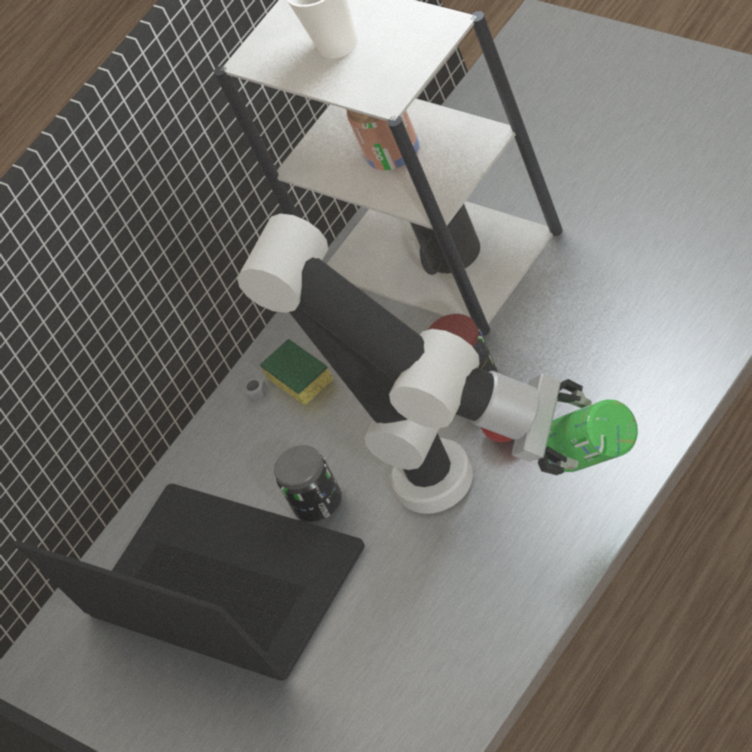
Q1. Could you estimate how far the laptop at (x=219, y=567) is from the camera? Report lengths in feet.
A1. 11.2 feet.

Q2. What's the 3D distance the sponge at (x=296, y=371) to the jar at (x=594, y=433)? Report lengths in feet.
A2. 2.2 feet.

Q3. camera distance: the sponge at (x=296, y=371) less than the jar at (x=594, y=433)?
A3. No.

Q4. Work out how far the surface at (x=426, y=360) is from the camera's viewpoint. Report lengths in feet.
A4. 9.9 feet.

